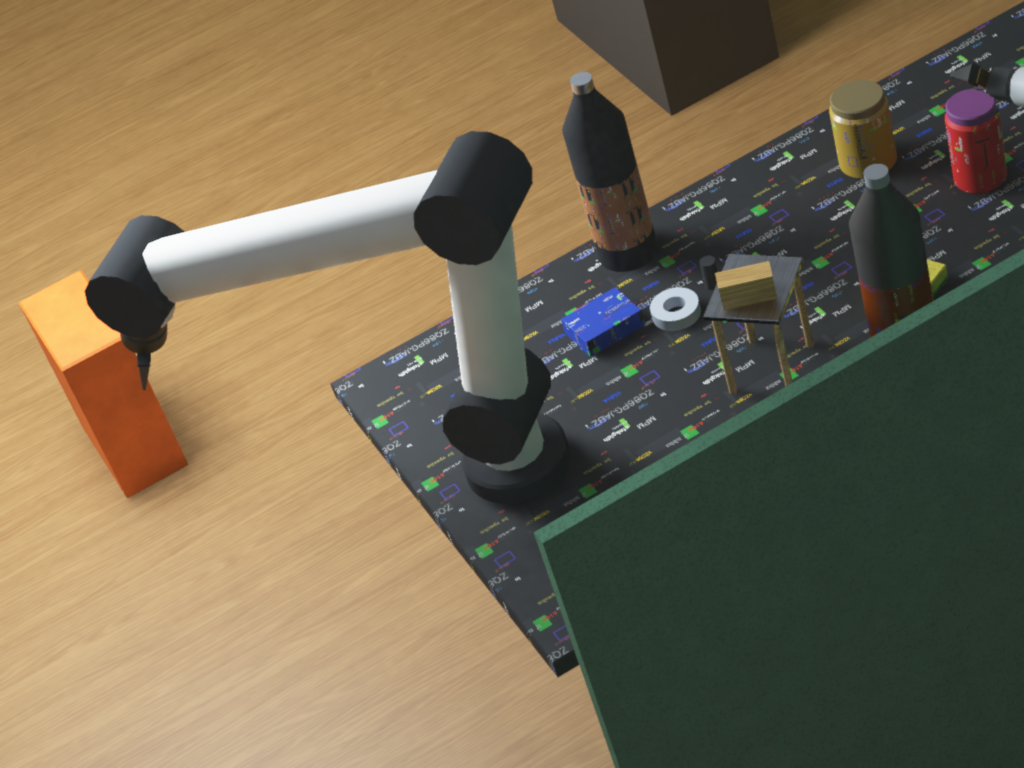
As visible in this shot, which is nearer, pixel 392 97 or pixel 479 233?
pixel 479 233

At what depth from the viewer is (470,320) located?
9.319 feet

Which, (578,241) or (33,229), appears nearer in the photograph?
(578,241)

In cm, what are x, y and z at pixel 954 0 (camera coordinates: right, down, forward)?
(88.0, -76.3, 462.8)

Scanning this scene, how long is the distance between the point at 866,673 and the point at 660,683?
1.040ft

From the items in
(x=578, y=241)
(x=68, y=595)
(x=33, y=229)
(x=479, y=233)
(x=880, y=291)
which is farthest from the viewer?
(x=33, y=229)

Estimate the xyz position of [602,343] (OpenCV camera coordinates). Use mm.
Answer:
(124, -56, 3197)

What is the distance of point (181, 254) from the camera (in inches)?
114.97

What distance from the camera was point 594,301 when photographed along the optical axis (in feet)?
10.624

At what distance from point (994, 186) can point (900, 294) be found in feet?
1.301

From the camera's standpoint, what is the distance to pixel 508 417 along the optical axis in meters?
2.929

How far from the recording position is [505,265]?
2787mm

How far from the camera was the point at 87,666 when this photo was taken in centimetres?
387.3

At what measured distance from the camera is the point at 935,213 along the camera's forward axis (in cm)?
324.3

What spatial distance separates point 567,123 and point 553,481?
506mm

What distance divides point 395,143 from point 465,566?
1.213 meters

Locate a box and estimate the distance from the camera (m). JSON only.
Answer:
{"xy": [603, 321], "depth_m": 3.203}

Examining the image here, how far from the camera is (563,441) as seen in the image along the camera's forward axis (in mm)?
3043
